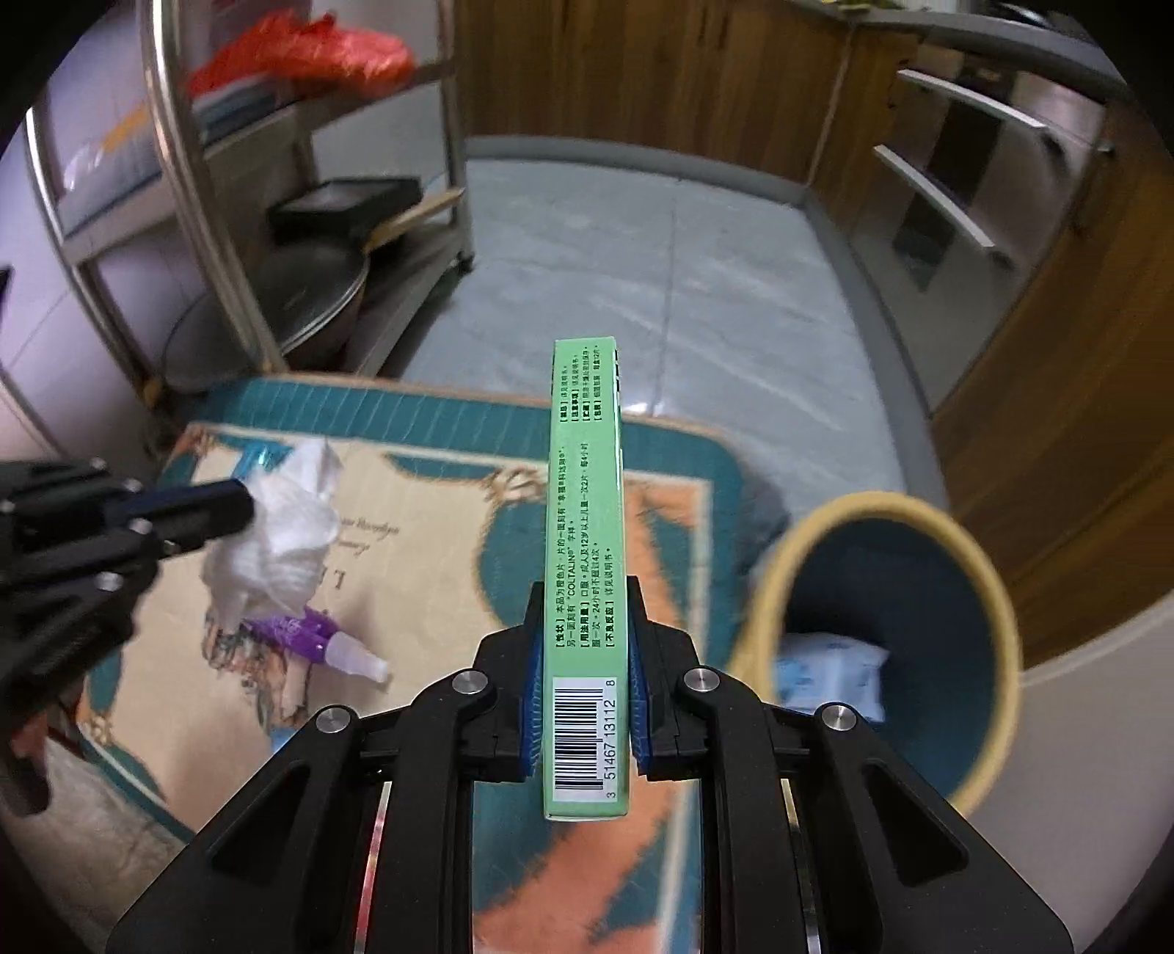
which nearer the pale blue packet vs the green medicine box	The green medicine box
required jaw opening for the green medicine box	0.7 inches
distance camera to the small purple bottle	8.8 inches
